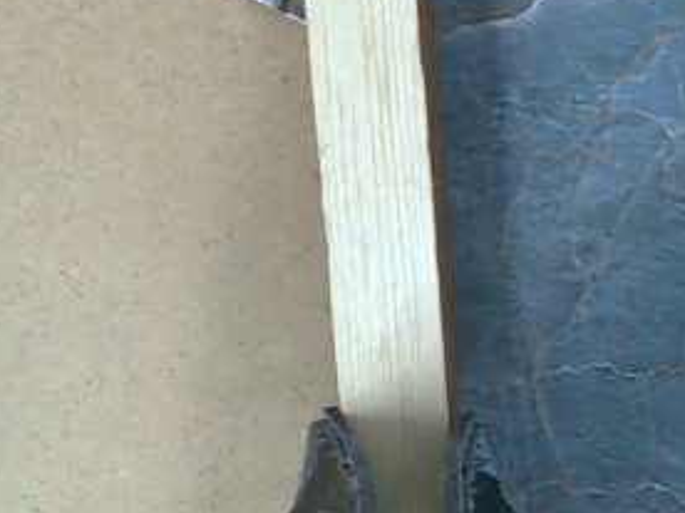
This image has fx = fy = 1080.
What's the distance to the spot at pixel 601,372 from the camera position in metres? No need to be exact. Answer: 0.16 metres
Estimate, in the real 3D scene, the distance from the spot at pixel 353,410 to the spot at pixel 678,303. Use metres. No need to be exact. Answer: 0.05 metres
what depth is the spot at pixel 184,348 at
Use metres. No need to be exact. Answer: 0.17 metres
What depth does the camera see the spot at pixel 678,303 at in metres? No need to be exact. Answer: 0.15 metres
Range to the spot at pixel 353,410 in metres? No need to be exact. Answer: 0.14 metres
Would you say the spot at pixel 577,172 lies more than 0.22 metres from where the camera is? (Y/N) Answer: N
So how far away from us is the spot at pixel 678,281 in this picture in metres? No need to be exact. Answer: 0.15 metres
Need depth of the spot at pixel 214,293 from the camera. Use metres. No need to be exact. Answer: 0.17 metres
